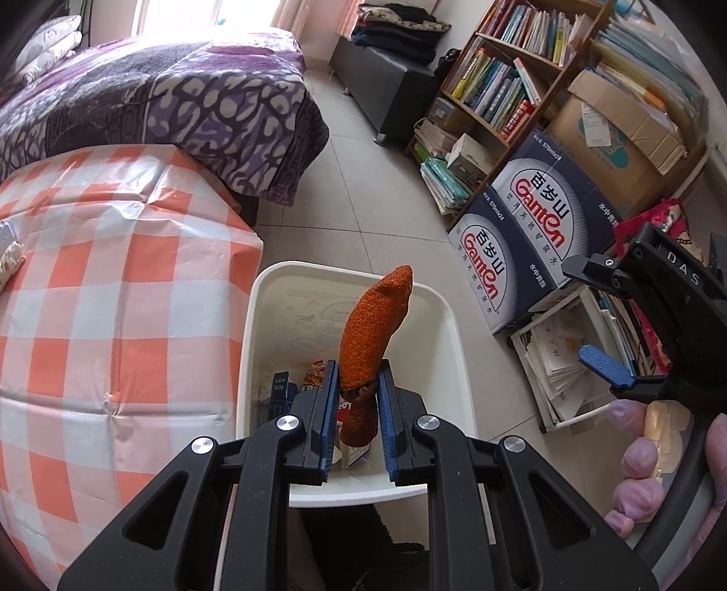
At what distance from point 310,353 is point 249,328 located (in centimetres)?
22.7

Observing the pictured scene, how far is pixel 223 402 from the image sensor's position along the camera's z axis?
0.188m

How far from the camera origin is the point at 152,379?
171 millimetres

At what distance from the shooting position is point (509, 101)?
602 mm

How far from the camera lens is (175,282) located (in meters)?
0.218

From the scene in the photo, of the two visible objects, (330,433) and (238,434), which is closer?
(330,433)

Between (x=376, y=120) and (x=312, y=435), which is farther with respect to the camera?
(x=376, y=120)

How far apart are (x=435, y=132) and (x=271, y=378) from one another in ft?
3.291

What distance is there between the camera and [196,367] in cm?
19.2

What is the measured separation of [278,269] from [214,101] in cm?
33.9

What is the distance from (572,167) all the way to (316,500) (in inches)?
29.59

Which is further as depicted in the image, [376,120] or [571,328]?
[376,120]

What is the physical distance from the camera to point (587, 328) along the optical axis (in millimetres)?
646

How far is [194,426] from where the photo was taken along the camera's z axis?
167 mm

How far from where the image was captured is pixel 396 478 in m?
0.063

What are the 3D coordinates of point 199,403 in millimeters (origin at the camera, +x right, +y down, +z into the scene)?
(-121, 78, 178)

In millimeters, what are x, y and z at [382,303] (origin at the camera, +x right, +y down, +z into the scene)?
(9, 1, 107)

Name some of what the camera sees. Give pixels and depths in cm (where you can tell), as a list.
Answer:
- white bin (448, 318): 31.6 cm
- checked tablecloth (114, 295)
